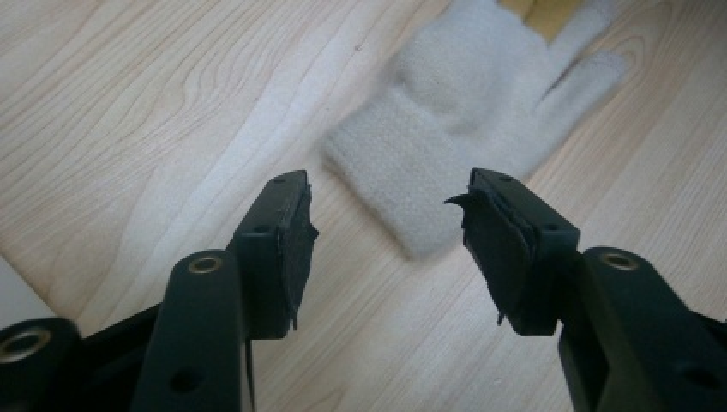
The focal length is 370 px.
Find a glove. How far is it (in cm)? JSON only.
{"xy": [482, 102], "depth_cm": 18.7}
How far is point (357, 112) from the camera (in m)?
0.181
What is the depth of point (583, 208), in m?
0.193
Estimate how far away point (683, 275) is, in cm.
18.9
